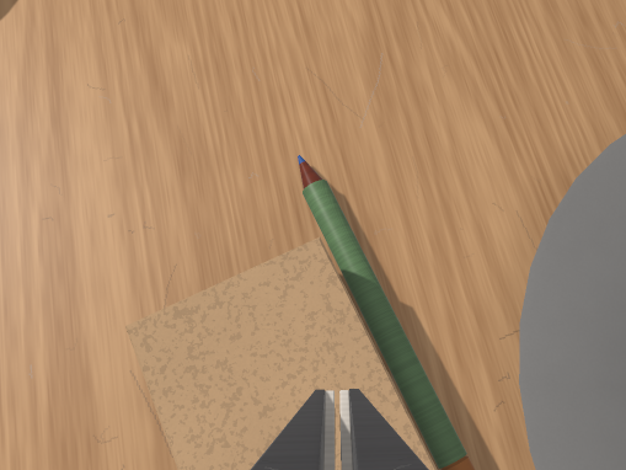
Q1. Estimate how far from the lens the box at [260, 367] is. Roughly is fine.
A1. 191mm

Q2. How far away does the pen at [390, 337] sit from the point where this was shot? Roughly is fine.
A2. 217mm

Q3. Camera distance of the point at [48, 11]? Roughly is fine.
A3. 277mm

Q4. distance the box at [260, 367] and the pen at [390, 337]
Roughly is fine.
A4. 50mm

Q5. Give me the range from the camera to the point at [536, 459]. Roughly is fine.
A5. 200mm

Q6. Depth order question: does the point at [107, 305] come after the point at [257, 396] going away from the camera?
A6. yep

